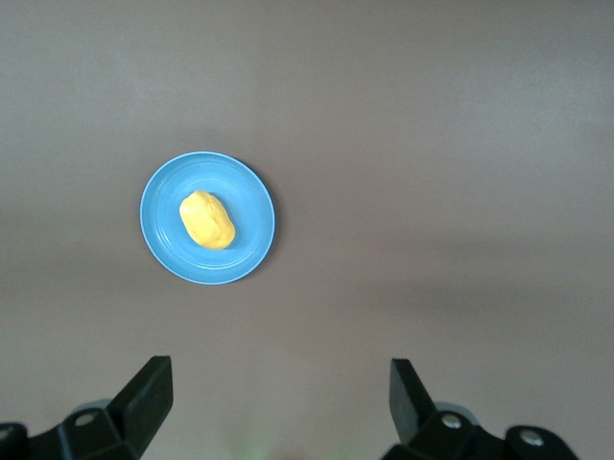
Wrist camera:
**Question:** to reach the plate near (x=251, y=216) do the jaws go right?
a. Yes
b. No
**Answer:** b

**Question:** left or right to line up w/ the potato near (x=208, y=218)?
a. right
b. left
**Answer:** b

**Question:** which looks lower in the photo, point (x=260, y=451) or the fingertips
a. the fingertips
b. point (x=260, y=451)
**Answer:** b

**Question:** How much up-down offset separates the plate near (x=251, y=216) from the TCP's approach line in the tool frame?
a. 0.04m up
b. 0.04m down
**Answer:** a

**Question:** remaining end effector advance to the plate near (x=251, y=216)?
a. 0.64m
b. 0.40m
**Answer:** b

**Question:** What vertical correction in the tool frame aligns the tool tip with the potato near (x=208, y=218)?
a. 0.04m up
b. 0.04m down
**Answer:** a

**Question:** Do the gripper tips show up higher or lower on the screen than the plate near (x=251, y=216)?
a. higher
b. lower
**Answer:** b

